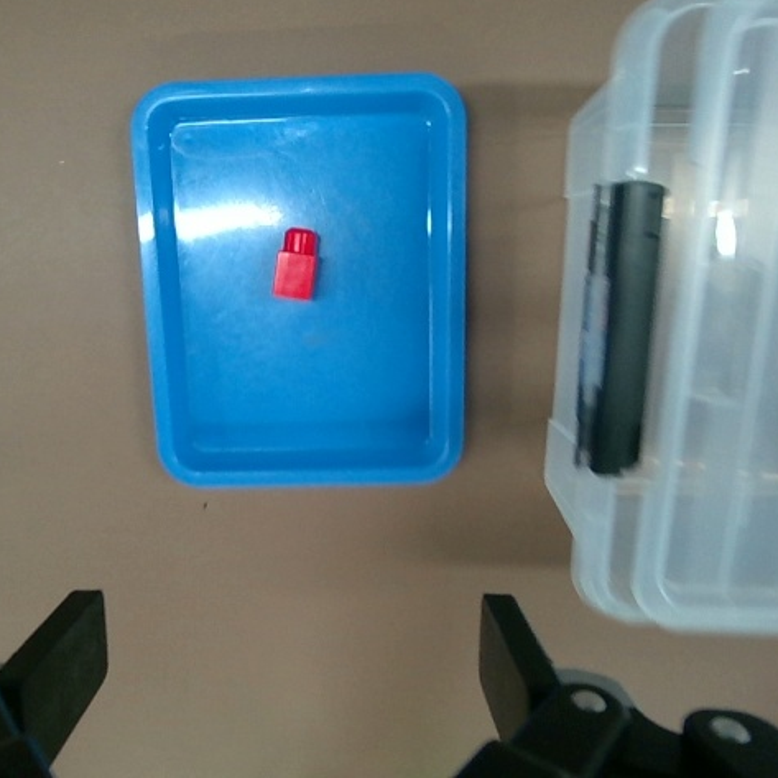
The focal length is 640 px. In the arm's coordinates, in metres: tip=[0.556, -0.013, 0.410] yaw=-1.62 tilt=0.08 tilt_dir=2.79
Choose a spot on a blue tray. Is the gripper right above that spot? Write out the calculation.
Blue tray: at (295, 466)
Spot straight below the gripper: (332, 384)
Gap right in the picture ≈ -0.034 m
Gap up in the picture ≈ -0.072 m
Picture right, in the arm's axes = (cos(yaw), sin(yaw)) = (cos(-1.62), sin(-1.62)) = (-0.049, -0.999)
Picture up, in the arm's axes = (-sin(yaw), cos(yaw)) = (0.999, -0.049)
Move = gap right × picture right + gap up × picture up = -0.034 × (-0.049, -0.999) + (-0.072) × (0.999, -0.049) = (-0.070, 0.037) m
New position = tip + move = (0.556, -0.013) + (-0.070, 0.037) = (0.486, 0.024) m
Length of the move = √((-0.070)² + 0.037²) = 0.079 m
Lined up (within 0.02 m)? 0.079 ≥ 0.02, so no
